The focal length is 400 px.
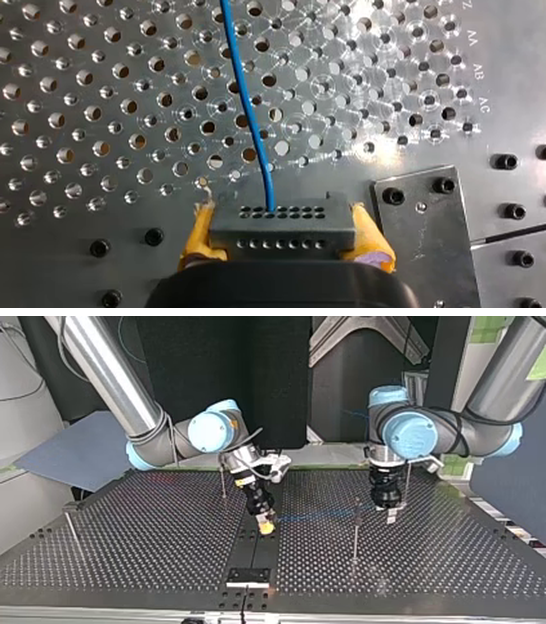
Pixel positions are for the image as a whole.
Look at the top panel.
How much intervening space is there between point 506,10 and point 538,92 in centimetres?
5.3

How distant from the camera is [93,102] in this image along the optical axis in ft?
0.745

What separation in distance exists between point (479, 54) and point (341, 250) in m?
0.188

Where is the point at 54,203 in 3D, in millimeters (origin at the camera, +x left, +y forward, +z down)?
(122, 227, 27)

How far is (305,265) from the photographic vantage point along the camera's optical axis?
0.082 m

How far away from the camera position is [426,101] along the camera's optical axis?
240 millimetres

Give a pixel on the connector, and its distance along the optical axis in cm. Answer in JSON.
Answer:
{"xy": [282, 226], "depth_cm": 10.9}

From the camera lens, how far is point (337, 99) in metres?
0.236

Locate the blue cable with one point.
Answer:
(248, 104)

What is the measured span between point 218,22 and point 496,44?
0.541ft

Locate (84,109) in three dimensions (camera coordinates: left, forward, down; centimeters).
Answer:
(10.4, 22.7, -2.5)

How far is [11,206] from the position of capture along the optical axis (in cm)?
22.6

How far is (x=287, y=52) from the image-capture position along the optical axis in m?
0.234

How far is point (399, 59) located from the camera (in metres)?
0.238

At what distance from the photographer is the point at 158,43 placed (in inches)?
8.99

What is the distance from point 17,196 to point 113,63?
0.091m
